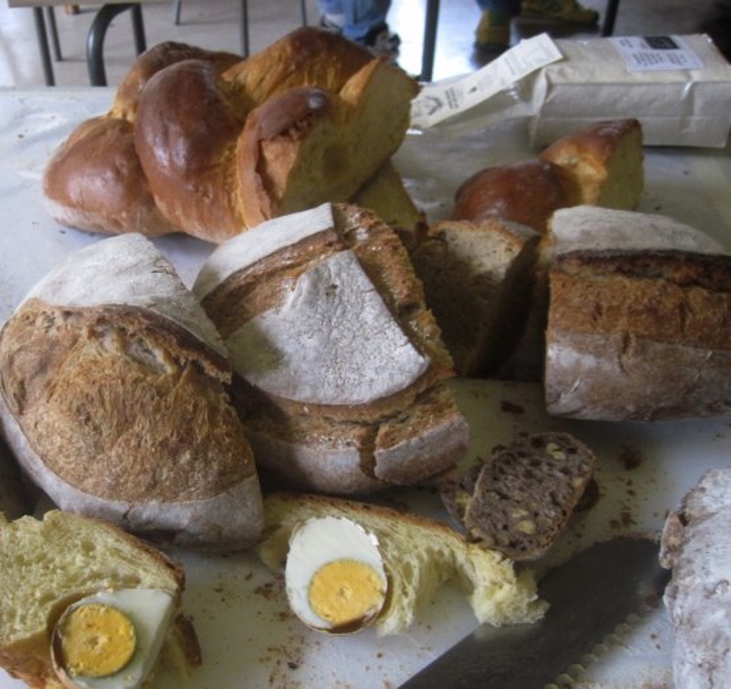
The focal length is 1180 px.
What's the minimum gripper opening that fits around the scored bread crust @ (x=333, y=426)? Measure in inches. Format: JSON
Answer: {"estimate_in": 5.6}
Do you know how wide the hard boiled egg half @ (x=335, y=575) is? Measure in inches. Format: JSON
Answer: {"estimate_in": 1.8}
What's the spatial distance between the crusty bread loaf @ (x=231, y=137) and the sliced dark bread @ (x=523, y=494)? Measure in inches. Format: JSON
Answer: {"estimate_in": 11.6}
